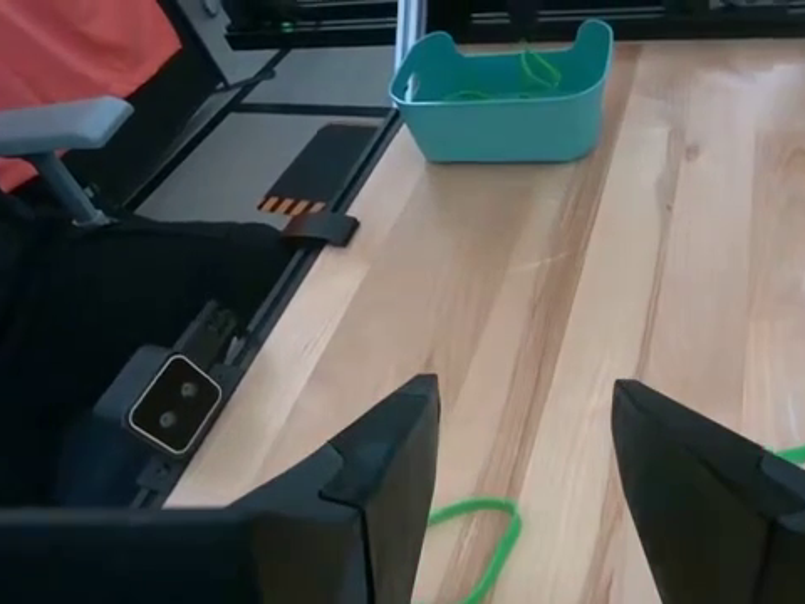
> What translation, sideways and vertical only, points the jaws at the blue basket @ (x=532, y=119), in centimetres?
2.4 cm to the right, then 4.4 cm up
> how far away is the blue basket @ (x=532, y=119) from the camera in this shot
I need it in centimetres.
About 36.1 cm
